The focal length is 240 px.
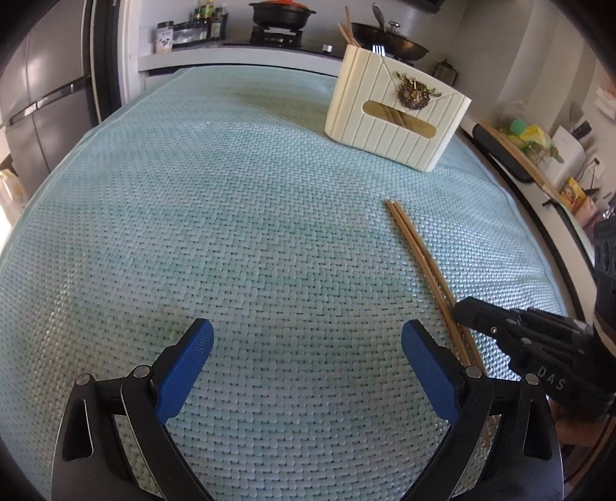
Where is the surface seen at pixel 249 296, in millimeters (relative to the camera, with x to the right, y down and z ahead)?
(-33, 24, 133)

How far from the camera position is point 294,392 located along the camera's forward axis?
0.348ft

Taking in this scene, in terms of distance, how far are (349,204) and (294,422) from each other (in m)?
0.168

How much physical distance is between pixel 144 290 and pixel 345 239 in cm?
14.2

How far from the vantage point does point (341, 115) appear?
9.40 inches

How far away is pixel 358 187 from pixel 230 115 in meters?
0.202

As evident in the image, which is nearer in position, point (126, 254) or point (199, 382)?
point (199, 382)

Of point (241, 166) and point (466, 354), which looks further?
point (241, 166)

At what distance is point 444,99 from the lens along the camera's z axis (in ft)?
0.623

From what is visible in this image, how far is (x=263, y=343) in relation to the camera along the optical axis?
0.390 feet

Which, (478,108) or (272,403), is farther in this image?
(478,108)

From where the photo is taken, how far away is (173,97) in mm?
296

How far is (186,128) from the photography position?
23.0cm

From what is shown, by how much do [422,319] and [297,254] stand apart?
0.095m

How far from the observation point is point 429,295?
0.520 ft

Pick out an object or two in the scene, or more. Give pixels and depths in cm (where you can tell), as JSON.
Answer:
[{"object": "black pot", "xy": [281, 15]}, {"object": "fridge", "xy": [46, 88]}, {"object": "holder", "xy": [396, 116], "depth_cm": 22.3}, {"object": "wok", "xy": [389, 40]}, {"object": "chopsticks", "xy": [417, 251], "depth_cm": 17.4}]

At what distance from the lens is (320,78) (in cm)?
48.0

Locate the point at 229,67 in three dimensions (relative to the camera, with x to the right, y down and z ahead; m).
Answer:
(-0.199, -0.488, 0.451)
